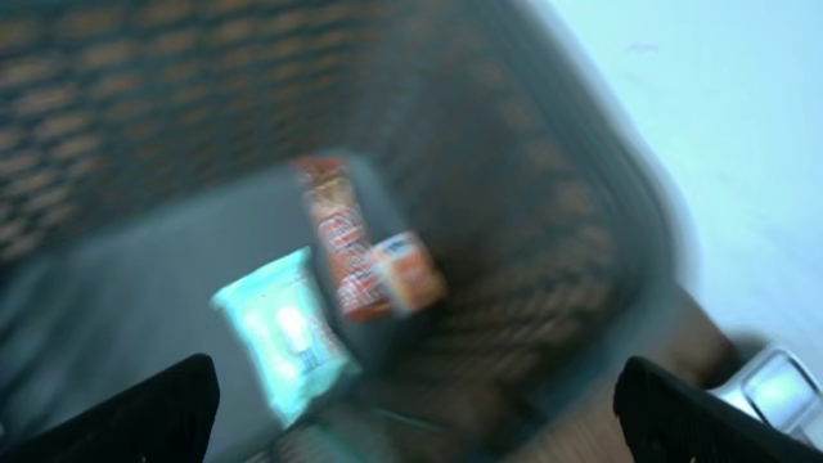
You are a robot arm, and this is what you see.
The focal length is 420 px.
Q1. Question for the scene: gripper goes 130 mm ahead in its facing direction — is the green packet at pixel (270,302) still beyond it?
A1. Yes.

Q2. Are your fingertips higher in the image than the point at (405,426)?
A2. Yes.

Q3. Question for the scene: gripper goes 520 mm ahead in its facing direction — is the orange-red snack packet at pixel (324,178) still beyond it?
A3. No.

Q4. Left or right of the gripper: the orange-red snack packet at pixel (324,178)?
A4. That's left.

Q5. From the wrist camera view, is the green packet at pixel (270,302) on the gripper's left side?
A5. Yes.

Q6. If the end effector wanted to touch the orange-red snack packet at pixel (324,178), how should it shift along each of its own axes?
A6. Move 93 mm left, 68 mm down and 342 mm forward.

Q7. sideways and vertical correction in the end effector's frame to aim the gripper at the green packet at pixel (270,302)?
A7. To center the green packet at pixel (270,302) on the tool axis, the gripper moves 123 mm left and 140 mm down.

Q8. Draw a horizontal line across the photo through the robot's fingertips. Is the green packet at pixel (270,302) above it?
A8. Yes.

